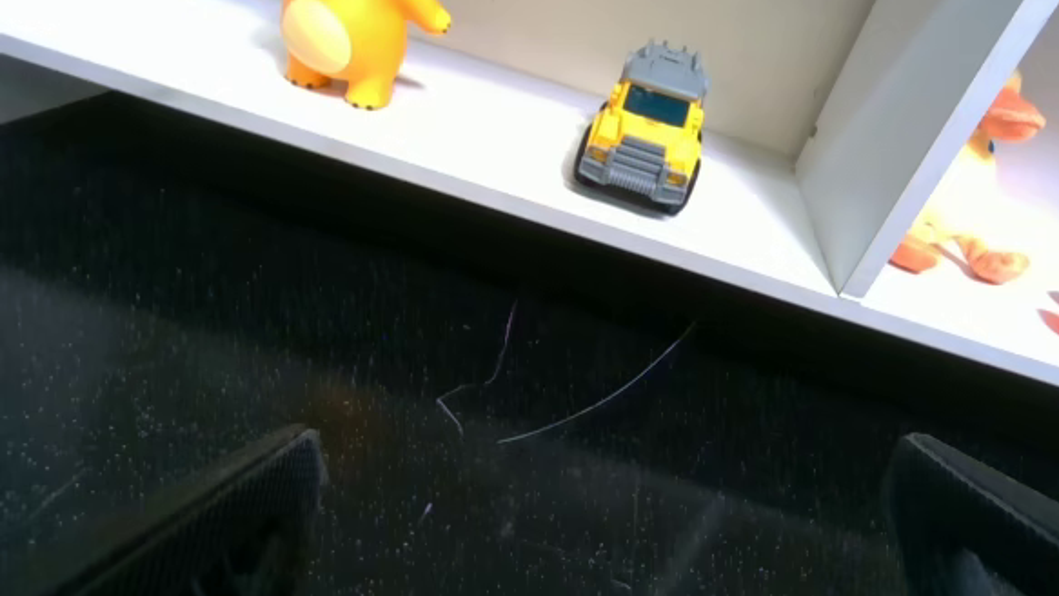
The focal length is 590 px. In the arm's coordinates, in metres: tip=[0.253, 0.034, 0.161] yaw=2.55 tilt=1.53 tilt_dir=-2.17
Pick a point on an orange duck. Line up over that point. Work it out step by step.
Orange duck: pixel (960, 195)
Going straight down, the gripper lands: below the picture
Offset right in the picture ≈ 0.210 m
Offset up in the picture ≈ 0.268 m
Picture right, in the arm's axes = (cos(yaw), sin(yaw)) = (cos(2.55), sin(2.55)) = (-0.830, 0.558)
Picture up, in the arm's axes = (-sin(yaw), cos(yaw)) = (-0.558, -0.830)
Move = offset right · picture right + offset up · picture up = 0.210 · (-0.830, 0.558) + 0.268 · (-0.558, -0.830) = (-0.324, -0.105) m
New position = tip + move = (0.253, 0.034) + (-0.324, -0.105) = (-0.071, -0.071) m
Distance to move = √((-0.324)² + (-0.105)²) = 0.341 m
Already lined up (within 0.02 m)? 0.341 ≥ 0.02, so no
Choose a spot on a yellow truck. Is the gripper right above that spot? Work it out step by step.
Yellow truck: pixel (645, 128)
Going straight down, the gripper lands: below the picture
Offset right in the picture ≈ 0.021 m
Offset up in the picture ≈ 0.231 m
Picture right, in the arm's axes = (cos(yaw), sin(yaw)) = (cos(2.55), sin(2.55)) = (-0.830, 0.558)
Picture up, in the arm's axes = (-sin(yaw), cos(yaw)) = (-0.558, -0.830)
Move = offset right · picture right + offset up · picture up = 0.021 · (-0.830, 0.558) + 0.231 · (-0.558, -0.830) = (-0.146, -0.180) m
New position = tip + move = (0.253, 0.034) + (-0.146, -0.180) = (0.107, -0.146) m
Distance to move = √((-0.146)² + (-0.180)²) = 0.232 m
Lined up (within 0.02 m)? 0.232 ≥ 0.02, so no
